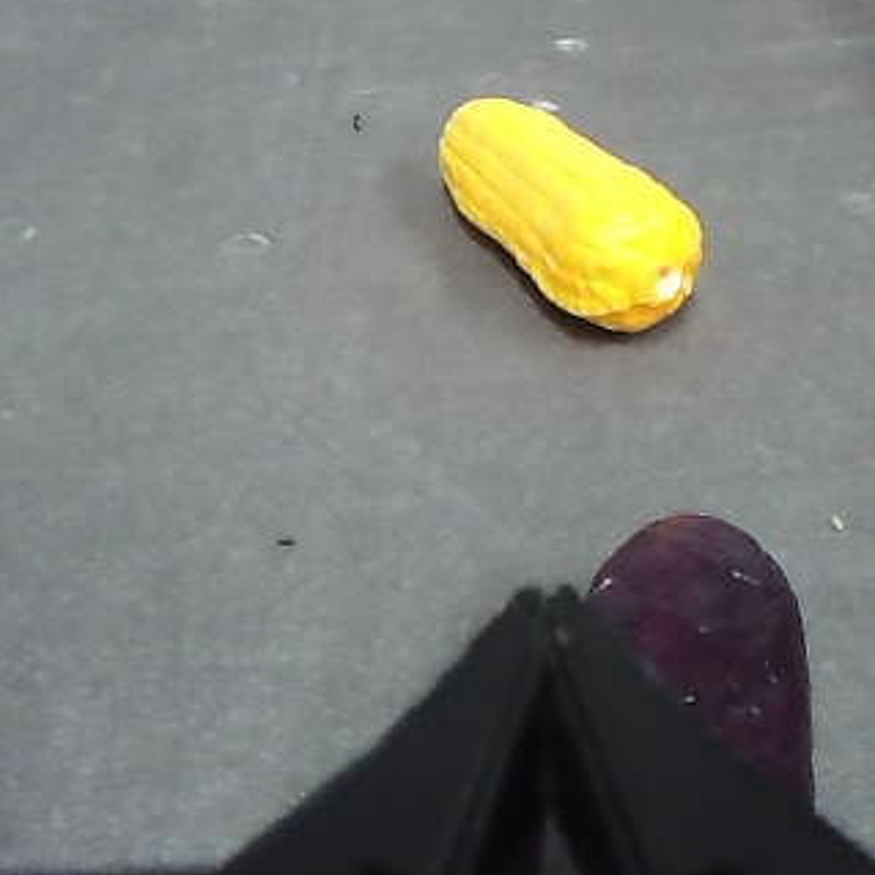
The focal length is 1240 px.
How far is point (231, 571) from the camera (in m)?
0.295
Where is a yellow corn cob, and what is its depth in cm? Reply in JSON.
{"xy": [607, 240], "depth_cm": 35.2}
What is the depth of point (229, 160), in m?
0.474
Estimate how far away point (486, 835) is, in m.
0.088
